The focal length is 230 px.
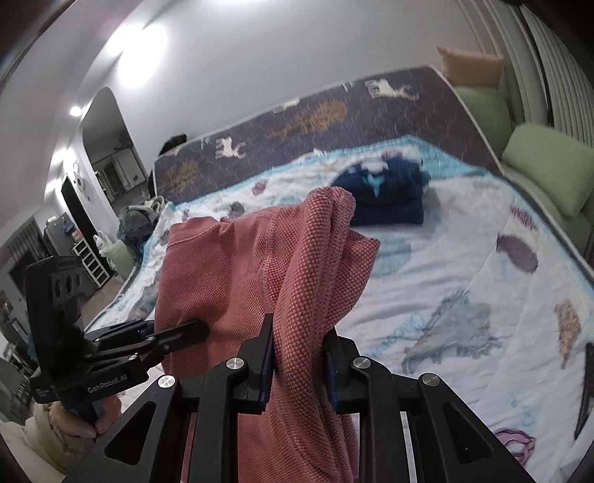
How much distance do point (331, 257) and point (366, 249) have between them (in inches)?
0.78

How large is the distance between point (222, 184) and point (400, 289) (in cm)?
113.1

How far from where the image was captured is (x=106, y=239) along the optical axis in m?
2.28

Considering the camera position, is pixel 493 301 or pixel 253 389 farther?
pixel 493 301

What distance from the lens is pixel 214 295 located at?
165 millimetres

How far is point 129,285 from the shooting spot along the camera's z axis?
1.02m

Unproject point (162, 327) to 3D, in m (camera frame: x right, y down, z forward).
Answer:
(-0.113, 0.055, 0.159)

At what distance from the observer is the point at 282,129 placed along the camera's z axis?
105.2 centimetres

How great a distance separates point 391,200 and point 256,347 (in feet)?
1.20

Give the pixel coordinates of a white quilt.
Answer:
(463, 283)

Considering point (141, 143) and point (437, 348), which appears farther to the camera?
point (141, 143)

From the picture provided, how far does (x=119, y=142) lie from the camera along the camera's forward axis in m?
2.58

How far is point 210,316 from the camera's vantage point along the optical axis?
6.50 inches

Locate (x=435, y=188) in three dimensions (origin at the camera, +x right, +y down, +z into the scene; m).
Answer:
(0.348, -0.186, 0.489)

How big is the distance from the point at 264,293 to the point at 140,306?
66.0 centimetres

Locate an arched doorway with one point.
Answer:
[107, 148]

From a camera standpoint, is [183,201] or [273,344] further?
[183,201]

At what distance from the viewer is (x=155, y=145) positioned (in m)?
1.43

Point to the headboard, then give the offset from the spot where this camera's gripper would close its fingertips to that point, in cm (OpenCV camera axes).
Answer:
(315, 114), offset (7.9, -77.0, 85.1)

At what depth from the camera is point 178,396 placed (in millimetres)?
60
